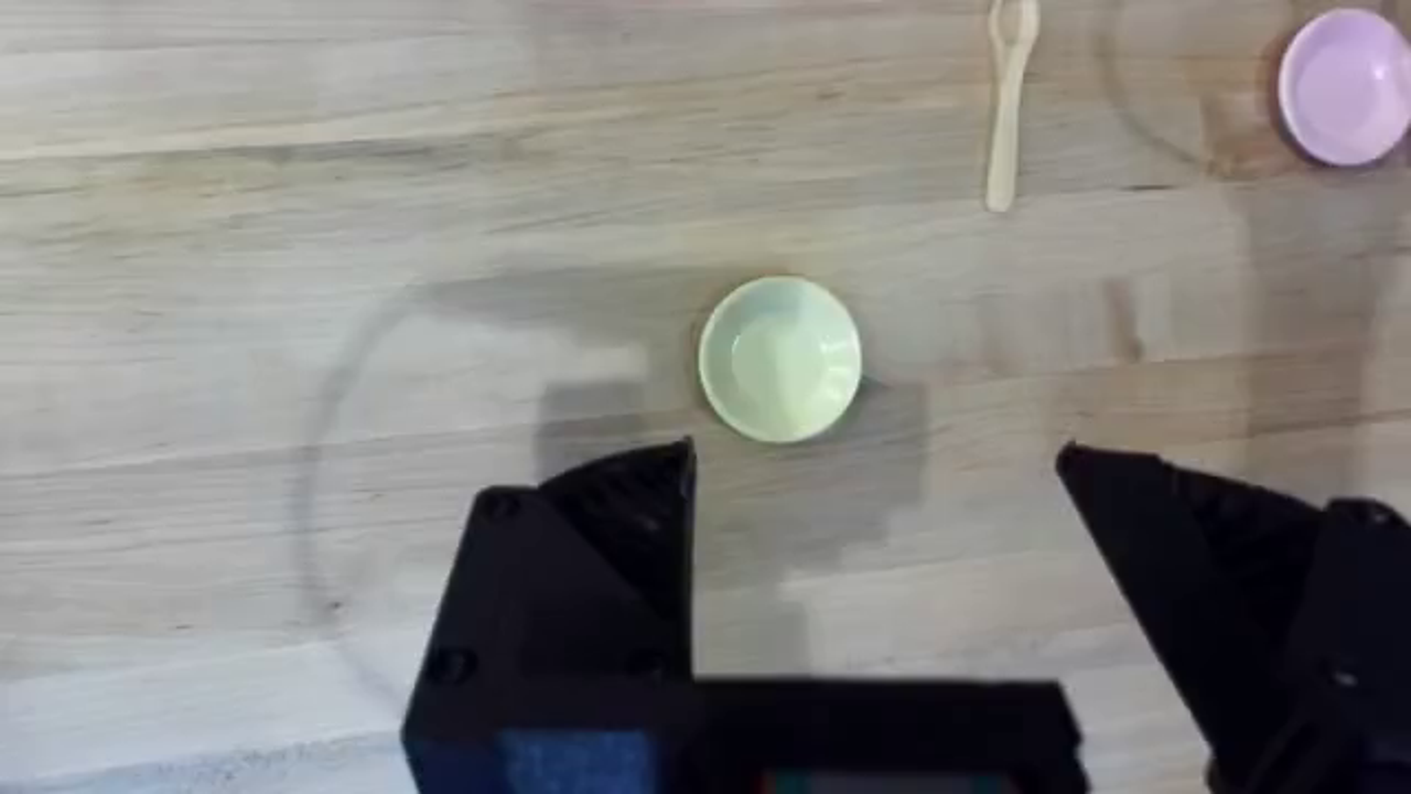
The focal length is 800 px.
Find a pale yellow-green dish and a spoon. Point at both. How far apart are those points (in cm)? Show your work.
Pale yellow-green dish: at (781, 345), depth ≈ 39.3 cm
Spoon: at (1010, 51), depth ≈ 40.2 cm
Gap across the image ≈ 18.7 cm
Depth gap = 40.2 − 39.3 = 0.9 cm
Total distance = √(gap across the image² + depth gap²) = √(18.7² + 0.9²) = 18.7 cm
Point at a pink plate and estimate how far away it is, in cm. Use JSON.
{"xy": [1345, 73], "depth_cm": 42.3}
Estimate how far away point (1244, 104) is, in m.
0.422
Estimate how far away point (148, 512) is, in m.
0.365
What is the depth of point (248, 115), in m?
0.362
